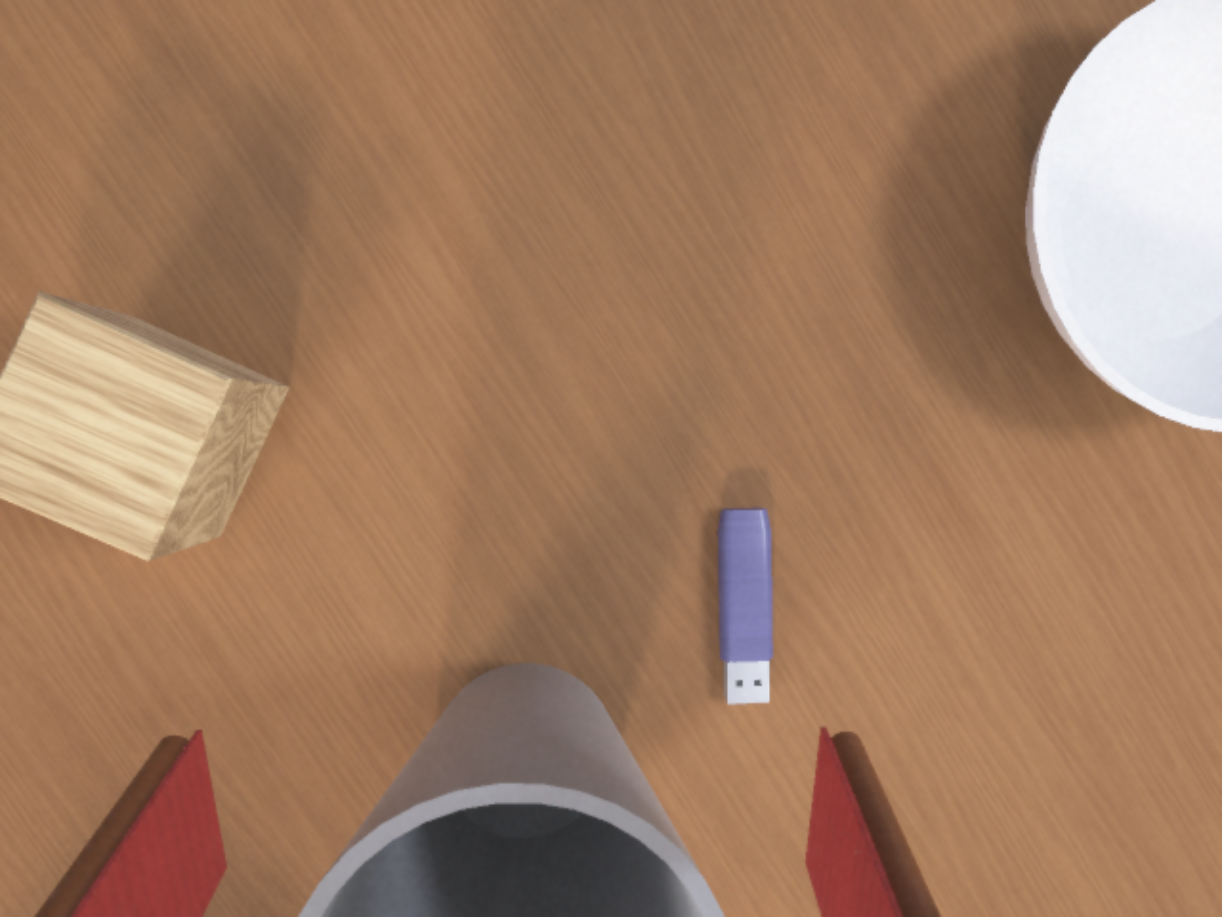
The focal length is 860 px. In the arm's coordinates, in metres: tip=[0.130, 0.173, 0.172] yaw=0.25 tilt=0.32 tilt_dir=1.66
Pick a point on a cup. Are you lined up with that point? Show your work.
Cup: pixel (518, 845)
Where the gripper would land: (529, 613)
Error right in the image ≈ -0.002 m
Error up in the image ≈ -0.061 m
Image right, in the arm's axes = (cos(yaw), sin(yaw)) = (cos(0.25), sin(0.25)) = (0.969, 0.247)
Image up, in the arm's axes = (-sin(yaw), cos(yaw)) = (-0.247, 0.969)
Move = error right * image right + error up * image up = -0.002 * (0.969, 0.247) + (-0.061) * (-0.247, 0.969) = (0.013, -0.060) m
Goal = tip + move = (0.130, 0.173) + (0.013, -0.060) = (0.143, 0.113) m
Length of the move = sqrt(0.013^2 + (-0.060)^2) = 0.061 m
Lined up (within 0.02 m)? 0.061 >= 0.02, so no
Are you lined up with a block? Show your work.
Block: pixel (126, 428)
Where the gripper would land: (529, 613)
Error right in the image ≈ -0.085 m
Error up in the image ≈ 0.050 m
Image right, in the arm's axes = (cos(yaw), sin(yaw)) = (cos(0.25), sin(0.25)) = (0.969, 0.247)
Image up, in the arm's axes = (-sin(yaw), cos(yaw)) = (-0.247, 0.969)
Move = error right * image right + error up * image up = -0.085 * (0.969, 0.247) + 0.050 * (-0.247, 0.969) = (-0.095, 0.027) m
Goal = tip + move = (0.130, 0.173) + (-0.095, 0.027) = (0.035, 0.200) m
Length of the move = sqrt((-0.095)^2 + 0.027^2) = 0.099 m
Lined up (within 0.02 m)? 0.099 >= 0.02, so no
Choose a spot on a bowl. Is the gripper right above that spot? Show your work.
Bowl: pixel (1138, 211)
Where the gripper would land: (529, 613)
Error right in the image ≈ 0.171 m
Error up in the image ≈ 0.113 m
Image right, in the arm's axes = (cos(yaw), sin(yaw)) = (cos(0.25), sin(0.25)) = (0.969, 0.247)
Image up, in the arm's axes = (-sin(yaw), cos(yaw)) = (-0.247, 0.969)
Move = error right * image right + error up * image up = 0.171 * (0.969, 0.247) + 0.113 * (-0.247, 0.969) = (0.138, 0.152) m
Goal = tip + move = (0.130, 0.173) + (0.138, 0.152) = (0.268, 0.325) m
Length of the move = sqrt(0.138^2 + 0.152^2) = 0.205 m
Lined up (within 0.02 m)? 0.205 >= 0.02, so no
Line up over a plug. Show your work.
Plug: pixel (745, 604)
Where the gripper would land: (529, 613)
Error right in the image ≈ 0.059 m
Error up in the image ≈ 0.004 m
Image right, in the arm's axes = (cos(yaw), sin(yaw)) = (cos(0.25), sin(0.25)) = (0.969, 0.247)
Image up, in the arm's axes = (-sin(yaw), cos(yaw)) = (-0.247, 0.969)
Move = error right * image right + error up * image up = 0.059 * (0.969, 0.247) + 0.004 * (-0.247, 0.969) = (0.056, 0.018) m
Goal = tip + move = (0.130, 0.173) + (0.056, 0.018) = (0.186, 0.191) m
Length of the move = sqrt(0.056^2 + 0.018^2) = 0.059 m
Lined up to begin with (within 0.02 m)? 0.059 >= 0.02, so no
